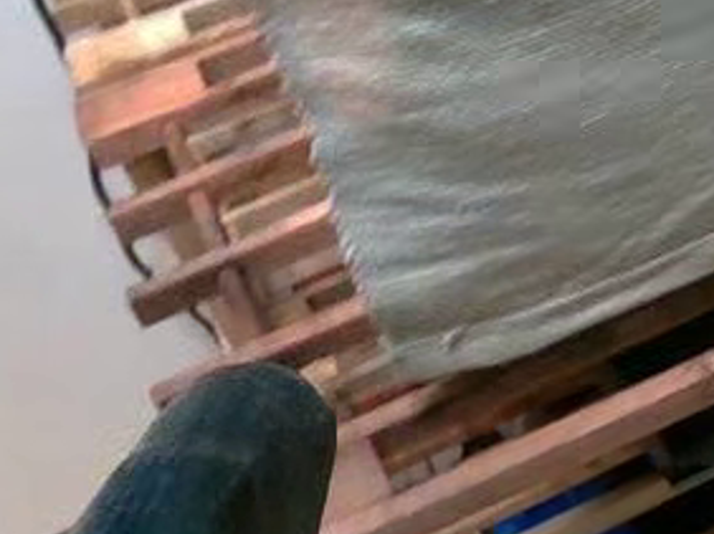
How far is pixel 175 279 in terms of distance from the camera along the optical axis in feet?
1.191

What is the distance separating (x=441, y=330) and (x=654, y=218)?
2.43 inches

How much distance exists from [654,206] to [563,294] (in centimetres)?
3.3

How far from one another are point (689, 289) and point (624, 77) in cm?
9.3

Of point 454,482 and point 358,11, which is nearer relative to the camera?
point 358,11

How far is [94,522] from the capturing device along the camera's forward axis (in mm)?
71

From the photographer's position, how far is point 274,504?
0.085 m

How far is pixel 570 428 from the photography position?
10.89 inches

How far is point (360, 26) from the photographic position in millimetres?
208

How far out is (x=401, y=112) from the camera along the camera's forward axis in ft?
0.721

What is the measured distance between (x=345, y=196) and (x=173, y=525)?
172mm

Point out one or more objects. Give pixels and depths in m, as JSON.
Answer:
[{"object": "wooden rack", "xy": [700, 370], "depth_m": 0.279}]

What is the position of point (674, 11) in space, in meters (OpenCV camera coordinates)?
(0.069, -0.055, 0.215)

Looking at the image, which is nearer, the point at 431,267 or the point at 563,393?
the point at 431,267

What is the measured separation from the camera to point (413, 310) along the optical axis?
25.6 cm

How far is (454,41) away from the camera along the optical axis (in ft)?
0.686

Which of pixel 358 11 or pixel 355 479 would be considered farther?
pixel 355 479

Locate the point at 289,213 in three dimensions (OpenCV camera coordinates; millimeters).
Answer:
(-25, -19, 401)
